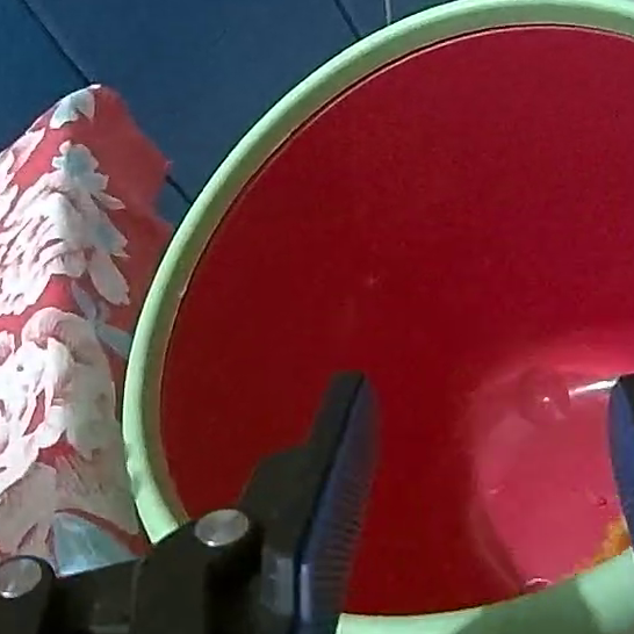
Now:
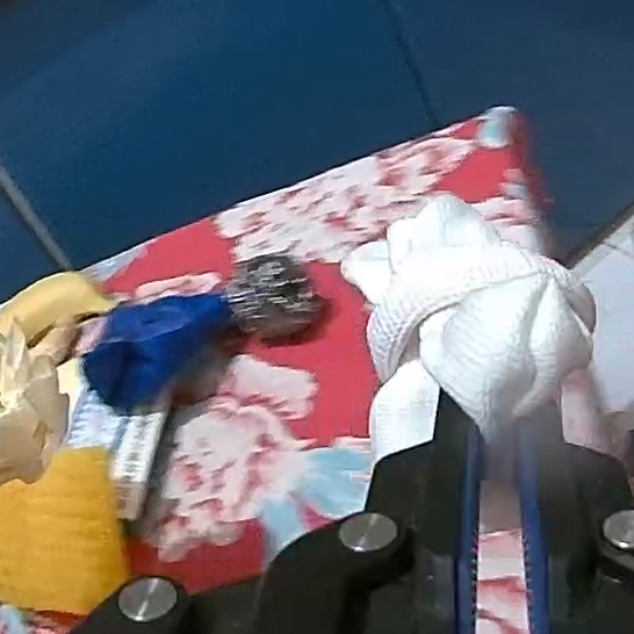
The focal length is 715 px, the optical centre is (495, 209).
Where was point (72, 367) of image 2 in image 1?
out of view
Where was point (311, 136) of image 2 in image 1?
hidden
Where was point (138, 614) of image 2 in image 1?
on the gripper
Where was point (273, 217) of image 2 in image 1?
out of view
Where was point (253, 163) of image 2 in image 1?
out of view
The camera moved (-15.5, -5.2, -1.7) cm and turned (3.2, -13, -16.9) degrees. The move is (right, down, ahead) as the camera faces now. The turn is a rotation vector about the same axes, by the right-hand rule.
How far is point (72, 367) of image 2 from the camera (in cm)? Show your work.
In image 1: out of view, so can't triangulate
Depth ~ 35.6 cm
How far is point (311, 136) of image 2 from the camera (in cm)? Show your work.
In image 1: hidden, so can't triangulate
Depth ~ 78.4 cm
